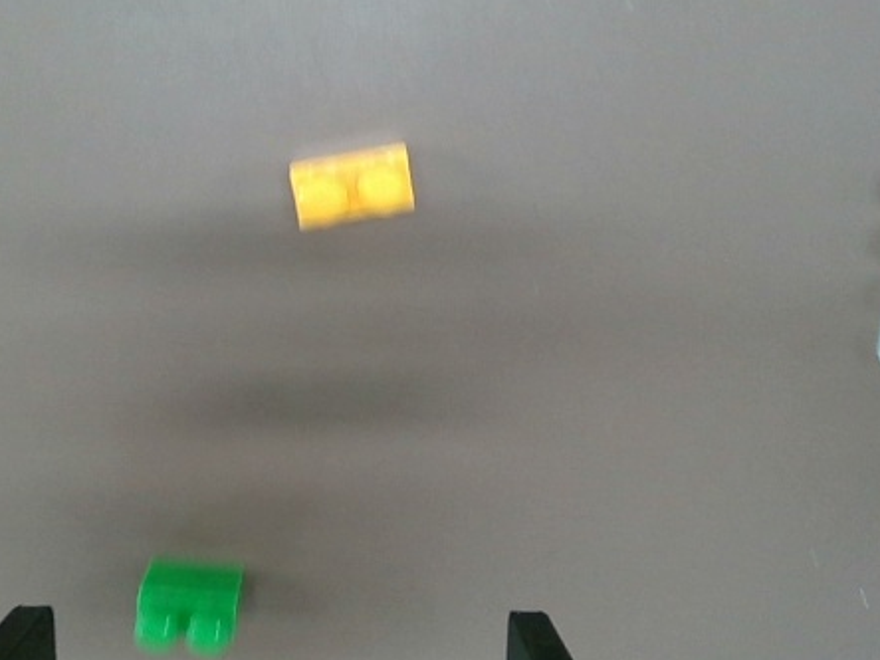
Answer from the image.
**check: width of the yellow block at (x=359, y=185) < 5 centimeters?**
Yep

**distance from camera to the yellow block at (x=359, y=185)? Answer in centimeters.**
42.2 centimeters

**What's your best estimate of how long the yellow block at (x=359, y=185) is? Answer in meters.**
0.064 meters

